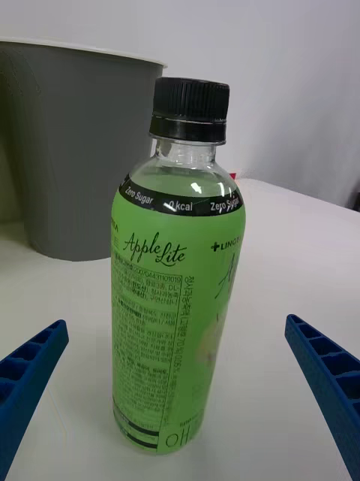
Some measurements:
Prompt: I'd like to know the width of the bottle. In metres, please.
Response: 0.058 m.

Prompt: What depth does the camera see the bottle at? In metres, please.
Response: 0.120 m.

